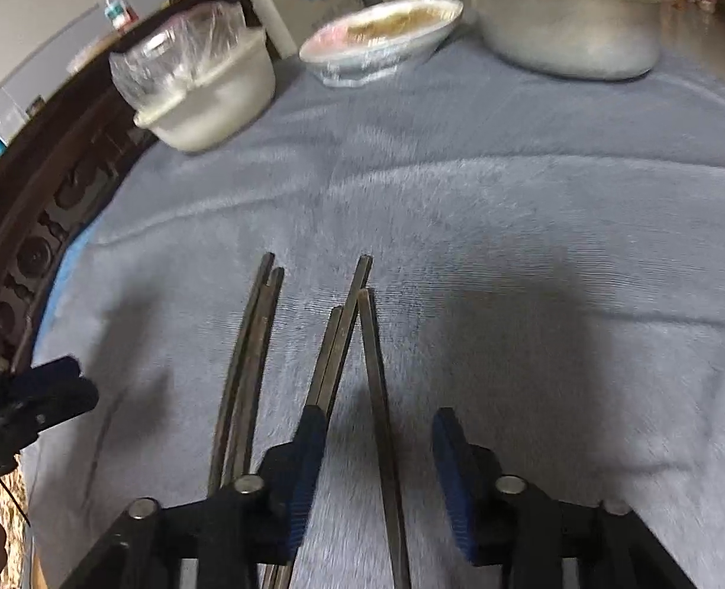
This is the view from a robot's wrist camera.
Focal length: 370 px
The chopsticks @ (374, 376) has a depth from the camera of 16 centimetres.
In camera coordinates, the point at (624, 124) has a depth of 19 centimetres.
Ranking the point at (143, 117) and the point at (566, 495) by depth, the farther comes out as the point at (143, 117).
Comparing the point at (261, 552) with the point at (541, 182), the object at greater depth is the point at (541, 182).
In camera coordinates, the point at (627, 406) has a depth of 11 centimetres.
